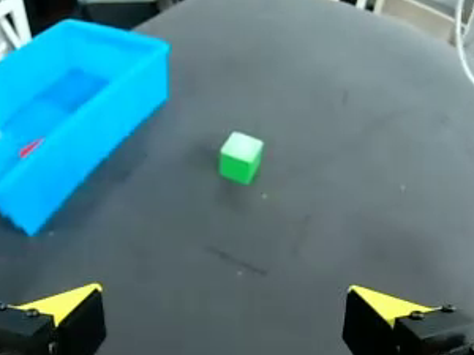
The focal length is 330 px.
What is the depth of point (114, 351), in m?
0.19
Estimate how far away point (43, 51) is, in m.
0.35
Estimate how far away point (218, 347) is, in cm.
20.4
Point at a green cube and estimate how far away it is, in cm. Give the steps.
Pixel: (239, 155)
Edges: (231, 180), (248, 136)
Span in pixels = sqrt((248 - 231)**2 + (180 - 136)**2) = 47 px
Physical span ~ 4.2 cm
Depth = focal length * physical span / span in pixels = 330 * 4.2 / 47 = 29.5 cm
